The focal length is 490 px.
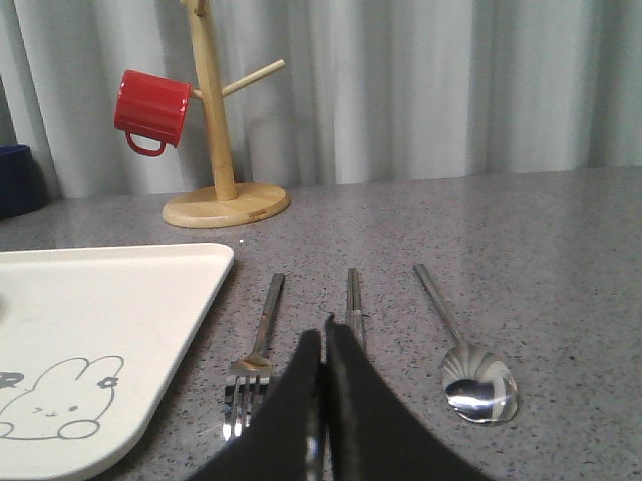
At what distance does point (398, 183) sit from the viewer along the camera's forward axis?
2.148ft

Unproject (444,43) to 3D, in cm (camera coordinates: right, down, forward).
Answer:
(15.5, -22.7, 60.8)

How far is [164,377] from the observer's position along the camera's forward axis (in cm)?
26.5

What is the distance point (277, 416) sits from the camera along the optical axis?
7.7 centimetres

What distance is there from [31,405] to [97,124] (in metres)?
0.494

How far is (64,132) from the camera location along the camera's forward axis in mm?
669

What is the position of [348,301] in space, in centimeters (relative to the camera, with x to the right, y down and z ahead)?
(2.2, 5.2, 35.7)

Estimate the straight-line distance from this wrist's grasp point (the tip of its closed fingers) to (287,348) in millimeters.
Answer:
198

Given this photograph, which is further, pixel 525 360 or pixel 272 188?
pixel 272 188

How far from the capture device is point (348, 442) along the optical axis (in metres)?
0.070

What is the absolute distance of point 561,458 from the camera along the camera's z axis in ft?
0.709

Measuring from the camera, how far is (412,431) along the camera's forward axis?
0.236ft

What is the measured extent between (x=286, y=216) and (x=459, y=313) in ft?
0.869

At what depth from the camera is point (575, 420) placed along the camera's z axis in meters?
0.237

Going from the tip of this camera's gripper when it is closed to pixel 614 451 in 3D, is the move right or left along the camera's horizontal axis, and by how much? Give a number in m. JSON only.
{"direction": "right", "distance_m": 0.126}

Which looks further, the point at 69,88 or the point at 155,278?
the point at 69,88

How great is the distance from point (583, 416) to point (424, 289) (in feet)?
0.484

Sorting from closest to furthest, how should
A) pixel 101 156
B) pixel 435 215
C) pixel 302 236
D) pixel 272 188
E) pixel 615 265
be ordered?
pixel 615 265 → pixel 302 236 → pixel 435 215 → pixel 272 188 → pixel 101 156

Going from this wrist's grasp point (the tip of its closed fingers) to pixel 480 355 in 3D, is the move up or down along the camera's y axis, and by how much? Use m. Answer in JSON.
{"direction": "down", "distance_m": 0.037}

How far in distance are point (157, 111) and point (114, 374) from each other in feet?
1.038

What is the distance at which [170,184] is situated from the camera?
0.694 meters

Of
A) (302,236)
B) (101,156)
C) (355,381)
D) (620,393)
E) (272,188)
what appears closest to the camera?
(355,381)

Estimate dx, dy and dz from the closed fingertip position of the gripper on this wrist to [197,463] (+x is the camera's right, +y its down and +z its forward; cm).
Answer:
(-5.8, 7.5, 11.0)

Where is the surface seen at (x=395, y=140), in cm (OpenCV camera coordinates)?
(10.4, -11.8, 66.2)

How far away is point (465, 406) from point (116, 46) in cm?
60.3

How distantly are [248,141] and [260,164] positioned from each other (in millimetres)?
35
